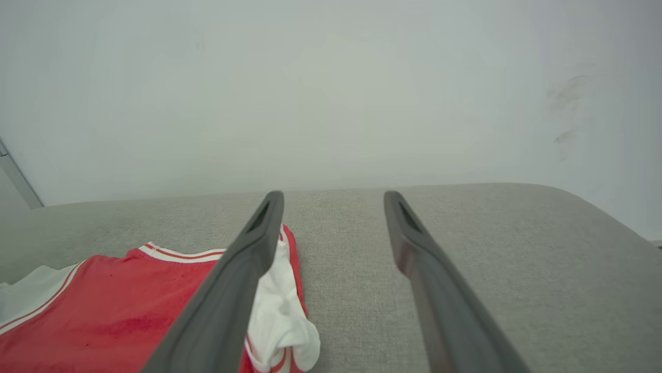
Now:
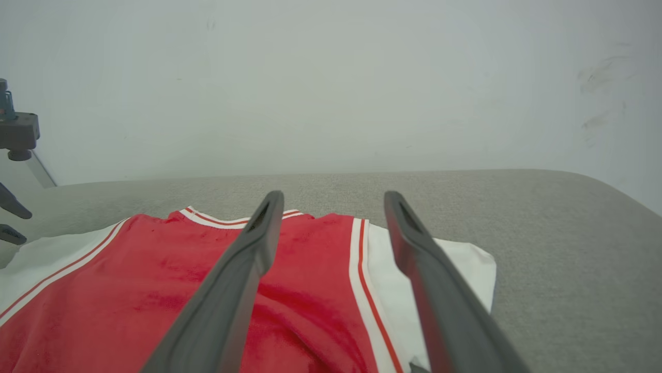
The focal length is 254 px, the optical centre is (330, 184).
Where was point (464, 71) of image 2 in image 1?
[441, 92]
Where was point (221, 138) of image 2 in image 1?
[210, 156]
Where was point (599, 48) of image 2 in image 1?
[565, 69]
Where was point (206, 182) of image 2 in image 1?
[195, 201]
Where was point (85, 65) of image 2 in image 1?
[75, 86]
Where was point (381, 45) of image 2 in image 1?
[363, 68]
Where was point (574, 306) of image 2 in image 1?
[539, 315]
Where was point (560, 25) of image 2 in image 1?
[528, 48]
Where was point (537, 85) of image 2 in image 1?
[509, 104]
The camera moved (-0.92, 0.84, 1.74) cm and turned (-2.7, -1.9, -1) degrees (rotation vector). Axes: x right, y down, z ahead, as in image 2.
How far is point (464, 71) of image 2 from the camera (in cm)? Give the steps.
In image 1: (441, 92)
Lens distortion: small
Corrected for the turn = (441, 92) rotated by (2.7, 1.9, 1) degrees = (455, 79)
Shift in x = 455 - 464 = -9 px, too small to triangulate
Depth by eye ≈ 47.3 cm
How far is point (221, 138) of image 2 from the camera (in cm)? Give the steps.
In image 1: (210, 156)
Lens distortion: small
Corrected for the turn = (210, 156) rotated by (2.7, 1.9, 1) degrees = (220, 142)
Shift in y = 142 - 138 = 4 px, too small to triangulate
Depth by eye ≈ 59.7 cm
